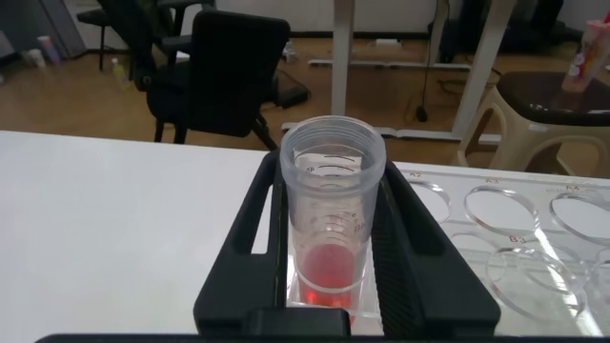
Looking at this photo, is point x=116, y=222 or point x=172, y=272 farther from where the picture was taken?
Point x=116, y=222
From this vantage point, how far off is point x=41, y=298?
7.5in
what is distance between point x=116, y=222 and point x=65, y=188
3.0in
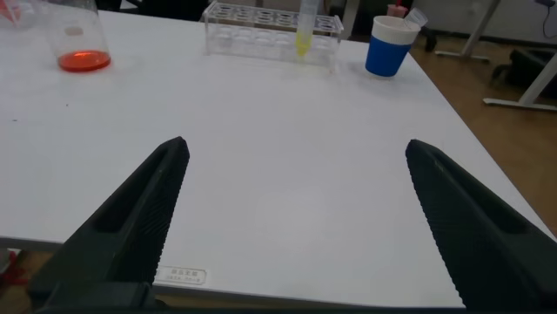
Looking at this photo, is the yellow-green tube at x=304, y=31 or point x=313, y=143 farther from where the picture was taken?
The yellow-green tube at x=304, y=31
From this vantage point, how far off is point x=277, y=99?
16.8in
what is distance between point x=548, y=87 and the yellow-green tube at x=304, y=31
110.4in
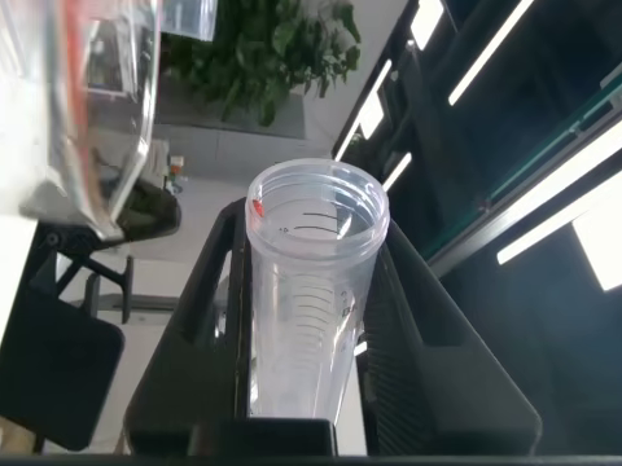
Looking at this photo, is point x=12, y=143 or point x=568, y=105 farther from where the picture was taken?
Point x=568, y=105
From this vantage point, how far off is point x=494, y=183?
139.9in
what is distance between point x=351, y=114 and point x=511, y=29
56.1in
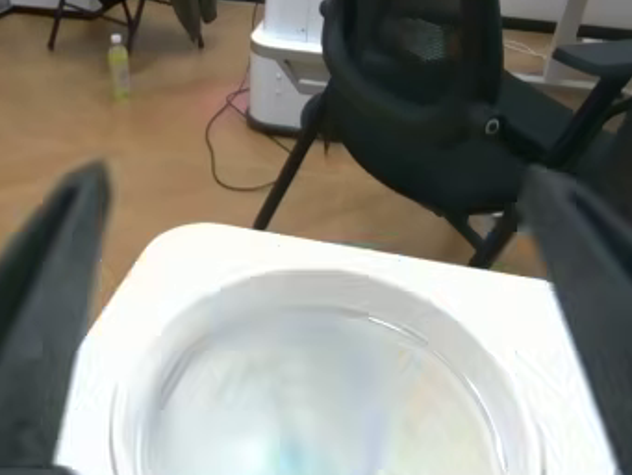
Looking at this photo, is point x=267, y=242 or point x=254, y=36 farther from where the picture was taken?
Point x=254, y=36
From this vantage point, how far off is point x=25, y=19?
99.2in
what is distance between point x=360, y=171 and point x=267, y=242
56.7in
